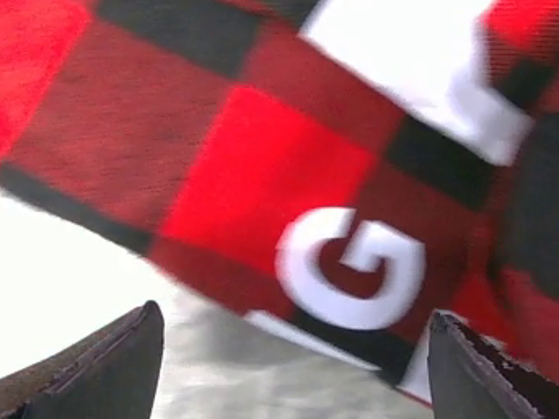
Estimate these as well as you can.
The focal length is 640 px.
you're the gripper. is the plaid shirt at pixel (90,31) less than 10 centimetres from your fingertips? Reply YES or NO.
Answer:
YES
